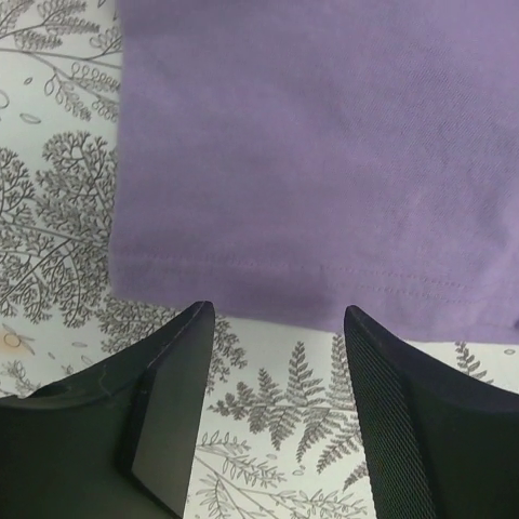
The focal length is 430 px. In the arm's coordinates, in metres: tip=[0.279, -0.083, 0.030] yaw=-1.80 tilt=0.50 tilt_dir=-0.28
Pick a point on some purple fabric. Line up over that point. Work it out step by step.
Purple fabric: pixel (415, 161)
Going straight down, the gripper lands at: (274, 292)
Offset right in the image: about 0.049 m
Offset up in the image: about 0.050 m
Image right, in the arm's axes = (cos(yaw), sin(yaw)) = (cos(-1.80), sin(-1.80)) = (-0.227, -0.974)
Image up, in the arm's axes = (-sin(yaw), cos(yaw)) = (0.974, -0.227)
Move = offset right * image right + offset up * image up = 0.049 * (-0.227, -0.974) + 0.050 * (0.974, -0.227) = (0.038, -0.059) m
Goal = tip + move = (0.279, -0.083) + (0.038, -0.059) = (0.317, -0.142) m
Distance to move = sqrt(0.038^2 + (-0.059)^2) = 0.070 m
Already lined up (within 0.02 m)? 0.070 >= 0.02, so no
